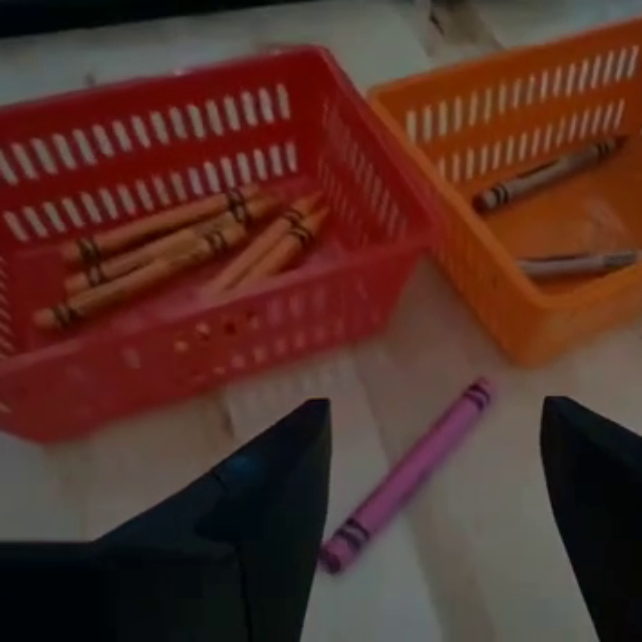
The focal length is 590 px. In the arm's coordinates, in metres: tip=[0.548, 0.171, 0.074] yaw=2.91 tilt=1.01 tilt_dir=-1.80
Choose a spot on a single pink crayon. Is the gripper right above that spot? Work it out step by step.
Single pink crayon: pixel (404, 474)
Spot straight below the gripper: (416, 547)
Gap right in the picture ≈ -0.003 m
Gap up in the picture ≈ 0.021 m
Picture right, in the arm's axes = (cos(yaw), sin(yaw)) = (cos(2.91), sin(2.91)) = (-0.973, 0.230)
Picture up, in the arm's axes = (-sin(yaw), cos(yaw)) = (-0.230, -0.973)
Move = gap right × picture right + gap up × picture up = -0.003 × (-0.973, 0.230) + 0.021 × (-0.230, -0.973) = (-0.002, -0.021) m
Target = tip + move = (0.548, 0.171) + (-0.002, -0.021) = (0.546, 0.150) m
Length of the move = √((-0.002)² + (-0.021)²) = 0.021 m
Lined up (within 0.02 m)? 0.021 ≥ 0.02, so no
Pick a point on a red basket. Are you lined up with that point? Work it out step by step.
Red basket: pixel (143, 263)
Spot straight below the gripper: (416, 547)
Gap right in the picture ≈ -0.102 m
Gap up in the picture ≈ 0.100 m
Picture right, in the arm's axes = (cos(yaw), sin(yaw)) = (cos(2.91), sin(2.91)) = (-0.973, 0.230)
Picture up, in the arm's axes = (-sin(yaw), cos(yaw)) = (-0.230, -0.973)
Move = gap right × picture right + gap up × picture up = -0.102 × (-0.973, 0.230) + 0.100 × (-0.230, -0.973) = (0.076, -0.121) m
Target = tip + move = (0.548, 0.171) + (0.076, -0.121) = (0.624, 0.050) m
Length of the move = √(0.076² + (-0.121)²) = 0.143 m
Lined up (within 0.02 m)? 0.143 ≥ 0.02, so no
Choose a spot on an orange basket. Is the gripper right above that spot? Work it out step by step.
Orange basket: pixel (619, 172)
Spot straight below the gripper: (416, 547)
Gap right in the picture ≈ 0.101 m
Gap up in the picture ≈ 0.171 m
Picture right, in the arm's axes = (cos(yaw), sin(yaw)) = (cos(2.91), sin(2.91)) = (-0.973, 0.230)
Picture up, in the arm's axes = (-sin(yaw), cos(yaw)) = (-0.230, -0.973)
Move = gap right × picture right + gap up × picture up = 0.101 × (-0.973, 0.230) + 0.171 × (-0.230, -0.973) = (-0.138, -0.143) m
Target = tip + move = (0.548, 0.171) + (-0.138, -0.143) = (0.410, 0.028) m
Length of the move = √((-0.138)² + (-0.143)²) = 0.199 m
Lined up (within 0.02 m)? 0.199 ≥ 0.02, so no
